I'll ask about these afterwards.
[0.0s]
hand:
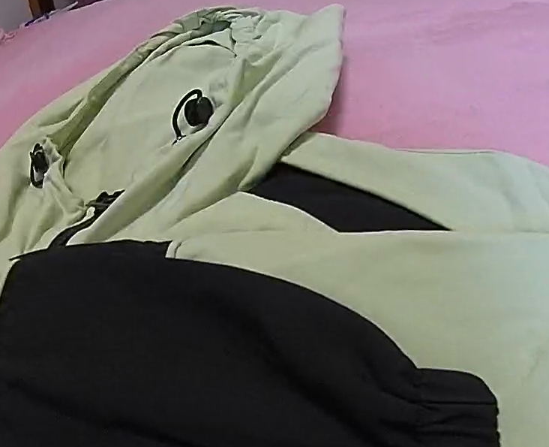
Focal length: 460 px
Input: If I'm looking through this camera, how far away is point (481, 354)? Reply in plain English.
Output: From where the picture was taken, point (481, 354) is about 119 millimeters away.
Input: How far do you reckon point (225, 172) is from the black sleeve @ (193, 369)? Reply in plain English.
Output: The distance from point (225, 172) to the black sleeve @ (193, 369) is 95 millimeters.
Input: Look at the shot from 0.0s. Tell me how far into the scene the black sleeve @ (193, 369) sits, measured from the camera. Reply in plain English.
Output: The distance between the camera and the black sleeve @ (193, 369) comes out to 131 millimeters.
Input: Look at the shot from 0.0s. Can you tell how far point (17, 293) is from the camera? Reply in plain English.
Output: Point (17, 293) sits 159 millimeters from the camera.
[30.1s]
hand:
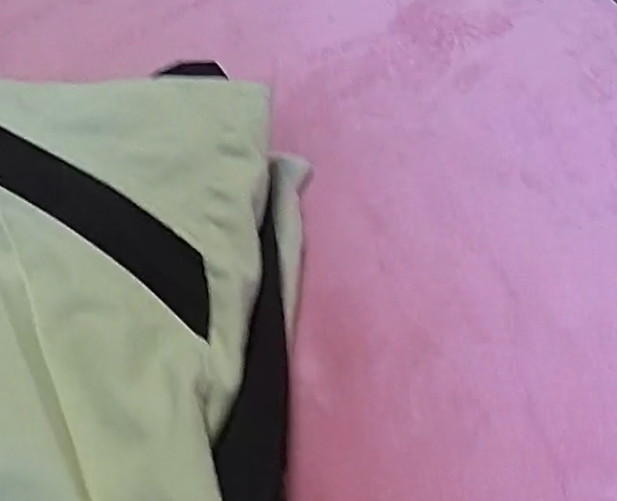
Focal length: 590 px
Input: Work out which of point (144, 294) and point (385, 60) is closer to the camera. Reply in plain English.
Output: Of point (144, 294) and point (385, 60), nearest the camera position is point (144, 294).
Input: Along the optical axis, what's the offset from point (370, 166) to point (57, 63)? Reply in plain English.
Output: From the camera, point (57, 63) is more distant than point (370, 166) by 98 millimeters.
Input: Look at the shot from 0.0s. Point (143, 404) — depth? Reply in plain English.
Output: Looking through the camera, point (143, 404) is about 127 millimeters away.
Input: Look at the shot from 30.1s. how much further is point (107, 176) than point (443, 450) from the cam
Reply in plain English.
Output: Point (107, 176) is more remote from the camera than point (443, 450) by 42 millimeters.
